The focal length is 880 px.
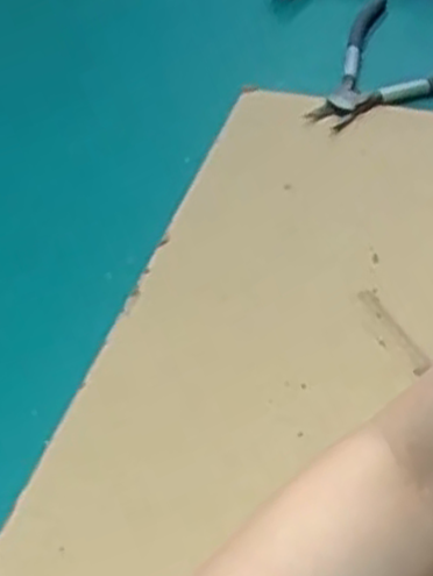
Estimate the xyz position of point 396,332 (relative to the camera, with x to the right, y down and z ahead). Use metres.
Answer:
(0.100, 0.025, 0.486)

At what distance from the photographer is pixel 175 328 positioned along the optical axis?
0.51m

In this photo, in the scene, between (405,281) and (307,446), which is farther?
(405,281)

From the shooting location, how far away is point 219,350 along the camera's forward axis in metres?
0.50

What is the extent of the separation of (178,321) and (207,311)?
0.02 meters

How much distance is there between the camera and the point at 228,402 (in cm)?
47.5

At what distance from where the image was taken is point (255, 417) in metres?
0.47

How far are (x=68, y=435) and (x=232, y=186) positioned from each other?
0.19 metres

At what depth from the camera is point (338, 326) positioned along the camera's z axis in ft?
1.62

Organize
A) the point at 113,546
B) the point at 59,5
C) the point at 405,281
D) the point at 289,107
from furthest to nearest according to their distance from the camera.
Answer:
the point at 59,5
the point at 289,107
the point at 405,281
the point at 113,546

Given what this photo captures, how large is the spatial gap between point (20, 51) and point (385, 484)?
61.8 cm

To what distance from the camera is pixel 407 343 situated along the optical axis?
1.573ft

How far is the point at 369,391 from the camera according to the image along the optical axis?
1.524 ft

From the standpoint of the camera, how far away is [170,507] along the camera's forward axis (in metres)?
0.44

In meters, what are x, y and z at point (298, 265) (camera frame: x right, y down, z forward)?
(0.049, -0.012, 0.525)

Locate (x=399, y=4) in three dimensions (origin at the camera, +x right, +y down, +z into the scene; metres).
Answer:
(0.137, -0.209, 0.676)

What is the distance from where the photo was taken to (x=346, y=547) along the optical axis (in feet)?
1.16

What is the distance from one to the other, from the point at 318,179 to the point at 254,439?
7.66 inches

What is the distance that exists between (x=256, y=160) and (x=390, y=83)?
0.377ft

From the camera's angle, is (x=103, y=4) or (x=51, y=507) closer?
(x=51, y=507)

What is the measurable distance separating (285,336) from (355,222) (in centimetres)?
9.5

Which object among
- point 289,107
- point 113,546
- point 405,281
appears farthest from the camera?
point 289,107

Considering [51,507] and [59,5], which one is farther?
[59,5]
